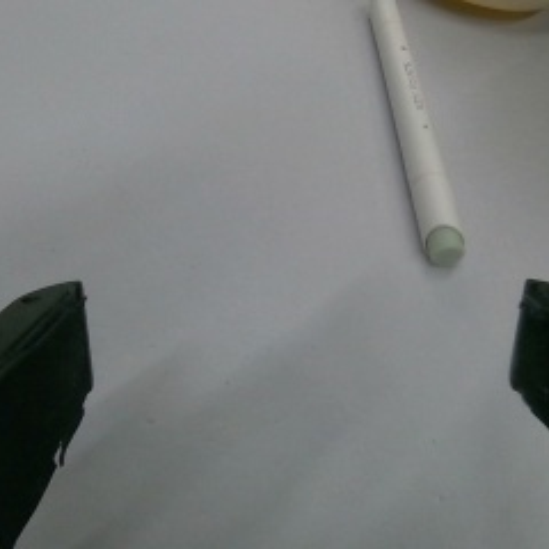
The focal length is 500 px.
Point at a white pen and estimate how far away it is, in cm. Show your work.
Pixel: (417, 138)
Edge pixels: (396, 137), (431, 128)
Span in the image = sqrt((431 - 396)^2 + (137 - 128)^2) = 36 px
Real span: about 1.2 cm
Depth = focal length * real span / span in the image = 500 * 1.2 / 36 = 16.7 cm
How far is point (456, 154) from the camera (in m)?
0.188
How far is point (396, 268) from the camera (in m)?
0.155
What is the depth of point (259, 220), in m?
0.159
